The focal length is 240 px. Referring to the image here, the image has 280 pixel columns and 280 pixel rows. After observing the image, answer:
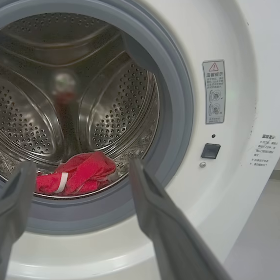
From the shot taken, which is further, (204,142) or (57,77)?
(57,77)

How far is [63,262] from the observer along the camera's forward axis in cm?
37.7

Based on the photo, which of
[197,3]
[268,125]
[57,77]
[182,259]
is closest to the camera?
[182,259]

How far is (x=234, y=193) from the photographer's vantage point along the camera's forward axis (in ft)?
1.247

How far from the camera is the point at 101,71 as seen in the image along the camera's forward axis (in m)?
0.588

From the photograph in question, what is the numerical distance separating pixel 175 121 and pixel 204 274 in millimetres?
268

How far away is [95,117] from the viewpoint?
0.644 m

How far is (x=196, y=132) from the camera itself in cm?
34.2

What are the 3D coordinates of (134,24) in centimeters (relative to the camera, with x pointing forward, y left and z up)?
(25.2, 0.5, 12.1)

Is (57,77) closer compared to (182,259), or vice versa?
(182,259)

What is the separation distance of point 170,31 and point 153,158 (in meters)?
0.173

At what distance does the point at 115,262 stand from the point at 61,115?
391 millimetres

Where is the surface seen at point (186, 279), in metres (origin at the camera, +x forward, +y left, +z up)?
(0.064, -0.011, -0.034)

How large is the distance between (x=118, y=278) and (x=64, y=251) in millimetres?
99

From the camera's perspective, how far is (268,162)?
1.221 feet

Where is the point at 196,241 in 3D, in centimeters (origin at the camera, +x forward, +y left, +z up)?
(7.1, -1.5, -2.7)

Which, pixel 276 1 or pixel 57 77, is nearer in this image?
pixel 276 1

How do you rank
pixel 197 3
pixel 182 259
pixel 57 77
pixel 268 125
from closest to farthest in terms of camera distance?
1. pixel 182 259
2. pixel 197 3
3. pixel 268 125
4. pixel 57 77

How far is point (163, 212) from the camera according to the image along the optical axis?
80mm

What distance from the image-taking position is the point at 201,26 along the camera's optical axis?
0.912ft

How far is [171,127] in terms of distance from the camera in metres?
0.327

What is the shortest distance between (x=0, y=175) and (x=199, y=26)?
0.353 metres

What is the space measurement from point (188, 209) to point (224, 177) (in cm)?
7.1
